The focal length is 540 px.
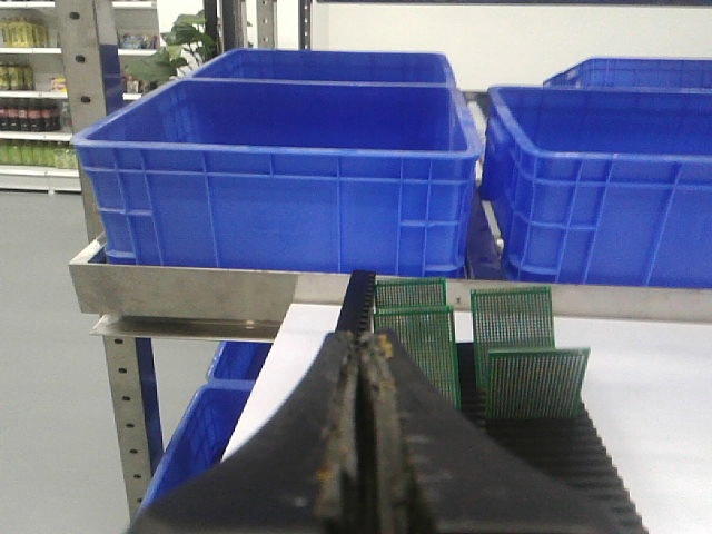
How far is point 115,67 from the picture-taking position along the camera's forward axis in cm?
73.1

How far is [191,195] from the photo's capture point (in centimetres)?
57.5

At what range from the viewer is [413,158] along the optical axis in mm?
534

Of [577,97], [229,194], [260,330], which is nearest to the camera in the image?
[229,194]

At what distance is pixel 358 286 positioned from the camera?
43.6cm

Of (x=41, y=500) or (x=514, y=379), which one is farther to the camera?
(x=41, y=500)

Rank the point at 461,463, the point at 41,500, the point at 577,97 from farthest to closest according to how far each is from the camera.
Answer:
the point at 41,500 > the point at 577,97 > the point at 461,463

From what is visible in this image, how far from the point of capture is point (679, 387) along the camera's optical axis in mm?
470

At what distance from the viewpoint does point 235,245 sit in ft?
1.976

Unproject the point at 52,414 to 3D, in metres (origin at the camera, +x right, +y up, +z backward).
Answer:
(-0.867, -0.491, -1.570)

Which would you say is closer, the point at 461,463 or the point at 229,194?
the point at 461,463

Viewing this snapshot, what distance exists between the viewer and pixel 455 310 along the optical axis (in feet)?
1.984

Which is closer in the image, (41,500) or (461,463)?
(461,463)

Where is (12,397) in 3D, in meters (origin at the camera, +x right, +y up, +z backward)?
(-1.027, -0.464, -1.642)

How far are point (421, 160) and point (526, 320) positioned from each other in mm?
195

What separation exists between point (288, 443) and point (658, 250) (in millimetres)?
590

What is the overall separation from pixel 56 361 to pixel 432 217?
1.712 meters

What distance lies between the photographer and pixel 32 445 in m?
1.451

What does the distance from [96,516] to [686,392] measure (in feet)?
4.122

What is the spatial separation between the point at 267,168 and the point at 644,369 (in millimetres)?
402

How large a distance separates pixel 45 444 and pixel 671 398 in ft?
5.023

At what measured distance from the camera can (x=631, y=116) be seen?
80.4cm

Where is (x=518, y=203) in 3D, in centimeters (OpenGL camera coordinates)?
(17.3, 4.2, -58.5)
